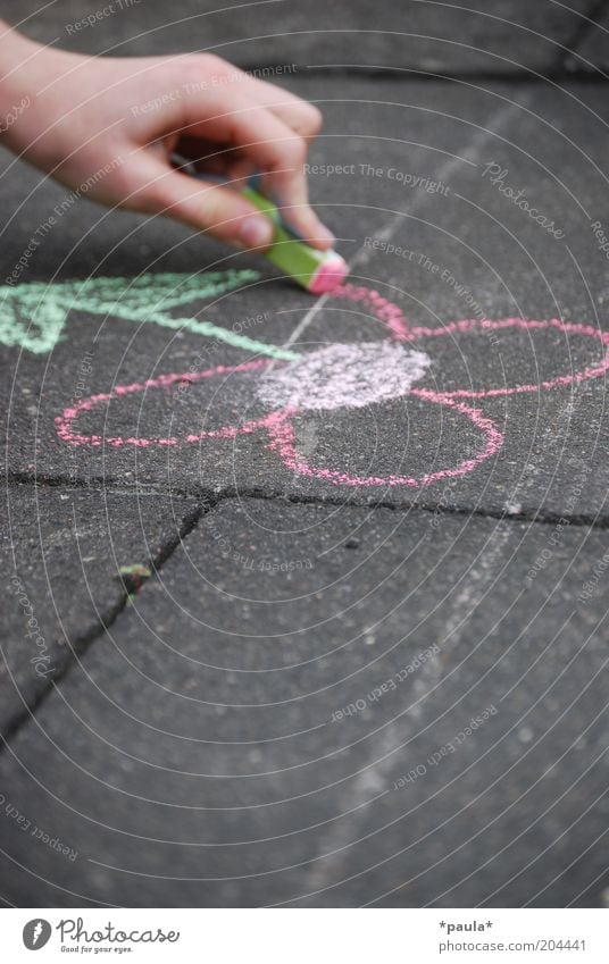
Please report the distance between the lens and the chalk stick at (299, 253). 29.3 inches
